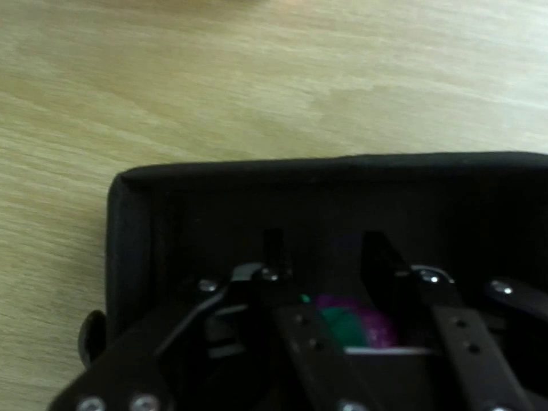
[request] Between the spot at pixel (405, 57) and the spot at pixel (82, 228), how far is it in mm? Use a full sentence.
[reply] The spot at pixel (405, 57) lies at a distance from the spot at pixel (82, 228) of about 178 mm.
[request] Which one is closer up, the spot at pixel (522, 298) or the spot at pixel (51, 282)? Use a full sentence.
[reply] The nearer to the camera, of the spot at pixel (522, 298) and the spot at pixel (51, 282), is the spot at pixel (522, 298).
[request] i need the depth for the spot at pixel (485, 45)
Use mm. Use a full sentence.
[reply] From the viewpoint of this photo, the spot at pixel (485, 45) is 209 mm away.
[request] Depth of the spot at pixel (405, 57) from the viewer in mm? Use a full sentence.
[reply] In camera coordinates, the spot at pixel (405, 57) has a depth of 207 mm.
